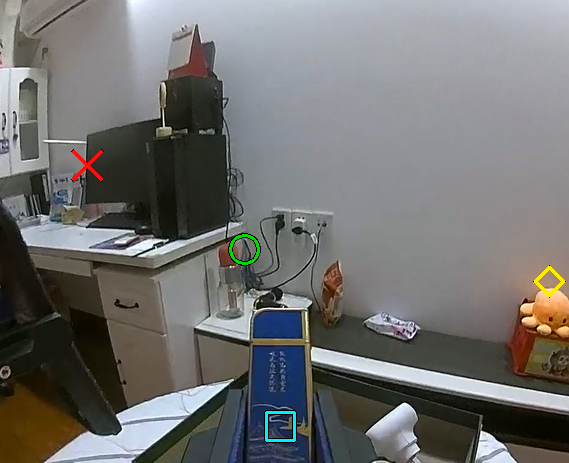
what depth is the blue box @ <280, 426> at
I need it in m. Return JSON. {"result_m": 0.09}
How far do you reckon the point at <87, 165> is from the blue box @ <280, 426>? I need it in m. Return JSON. {"result_m": 1.87}
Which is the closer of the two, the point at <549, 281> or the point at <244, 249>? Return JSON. {"result": "point at <549, 281>"}
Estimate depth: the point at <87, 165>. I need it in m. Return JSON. {"result_m": 1.65}
